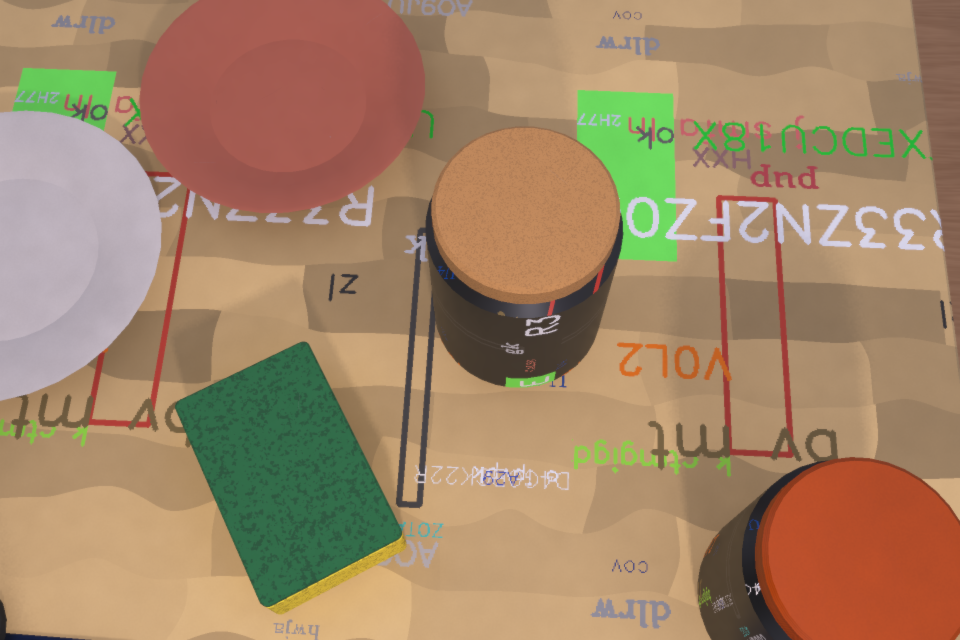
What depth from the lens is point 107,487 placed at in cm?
52.7

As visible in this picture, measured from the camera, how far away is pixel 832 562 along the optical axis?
0.40m

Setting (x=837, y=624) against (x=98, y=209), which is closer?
(x=837, y=624)

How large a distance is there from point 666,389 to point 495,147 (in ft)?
0.56

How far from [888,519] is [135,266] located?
1.288ft

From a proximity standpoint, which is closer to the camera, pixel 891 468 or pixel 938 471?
pixel 891 468

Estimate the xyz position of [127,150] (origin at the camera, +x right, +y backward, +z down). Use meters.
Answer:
(-0.198, -0.583, -0.095)

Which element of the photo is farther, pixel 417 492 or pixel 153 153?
pixel 153 153

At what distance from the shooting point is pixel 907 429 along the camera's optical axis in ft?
1.76

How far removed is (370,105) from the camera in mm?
605

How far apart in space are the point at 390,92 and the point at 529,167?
0.18 meters

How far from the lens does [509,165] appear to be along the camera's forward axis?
0.46 metres

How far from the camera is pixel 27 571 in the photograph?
0.51 meters

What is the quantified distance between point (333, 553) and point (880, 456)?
28.1 cm

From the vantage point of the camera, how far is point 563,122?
1.990 feet

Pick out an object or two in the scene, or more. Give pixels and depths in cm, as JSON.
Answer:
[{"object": "sponge", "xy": [289, 478], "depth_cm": 48.9}]

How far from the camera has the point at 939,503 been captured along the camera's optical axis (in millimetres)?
404

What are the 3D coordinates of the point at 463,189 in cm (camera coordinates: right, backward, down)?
(-0.7, -45.1, -5.7)
